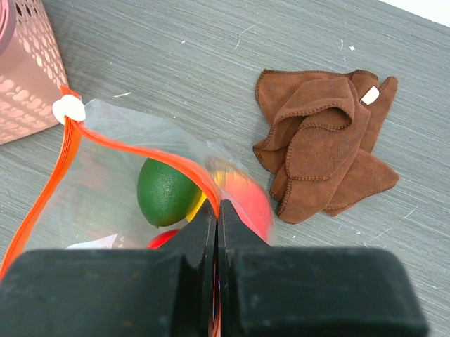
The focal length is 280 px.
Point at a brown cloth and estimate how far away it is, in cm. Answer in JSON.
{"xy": [319, 143], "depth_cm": 33.5}
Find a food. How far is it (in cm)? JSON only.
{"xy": [169, 196], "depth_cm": 26.5}
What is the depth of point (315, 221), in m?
0.37
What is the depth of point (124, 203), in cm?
36.0
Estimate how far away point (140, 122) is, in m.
0.39
